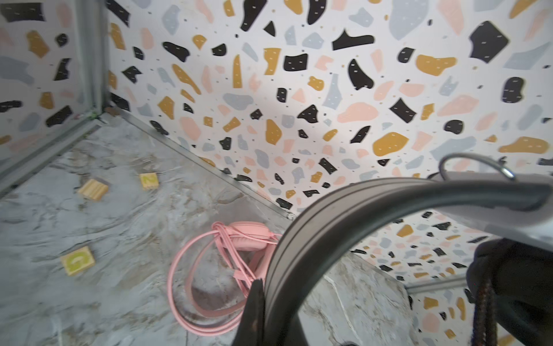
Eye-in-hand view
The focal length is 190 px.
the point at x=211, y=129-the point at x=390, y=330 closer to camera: The point at x=211, y=129
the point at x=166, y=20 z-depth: 33 centimeters
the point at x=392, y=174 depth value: 47 centimeters
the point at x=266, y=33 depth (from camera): 32 centimeters
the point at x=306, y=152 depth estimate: 47 centimeters
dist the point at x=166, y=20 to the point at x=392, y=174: 54 centimeters
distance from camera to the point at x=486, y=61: 30 centimeters
